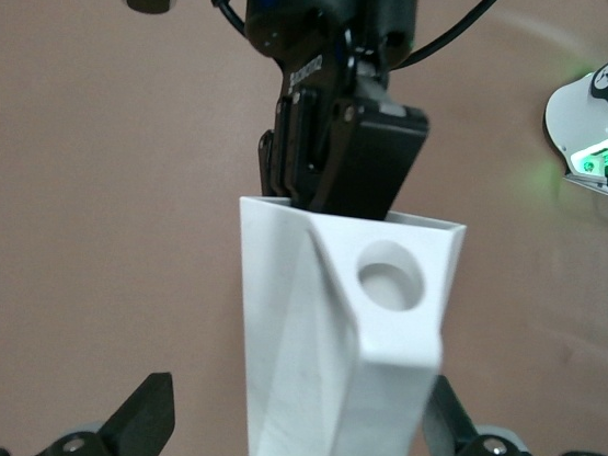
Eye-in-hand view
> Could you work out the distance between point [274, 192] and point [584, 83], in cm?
59.7 centimetres
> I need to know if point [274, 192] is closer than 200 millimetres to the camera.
no
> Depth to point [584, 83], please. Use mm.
609 millimetres
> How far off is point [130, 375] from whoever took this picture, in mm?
526 millimetres
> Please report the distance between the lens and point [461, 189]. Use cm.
63.6 centimetres
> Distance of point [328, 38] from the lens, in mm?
204 millimetres
